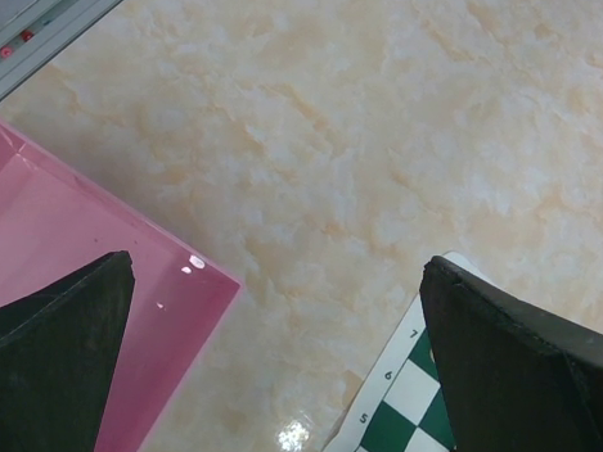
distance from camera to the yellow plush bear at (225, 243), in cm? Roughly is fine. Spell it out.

No yellow plush bear in this image

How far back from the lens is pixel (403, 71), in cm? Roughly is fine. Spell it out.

Forty-two centimetres

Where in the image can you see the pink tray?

(7, 243)

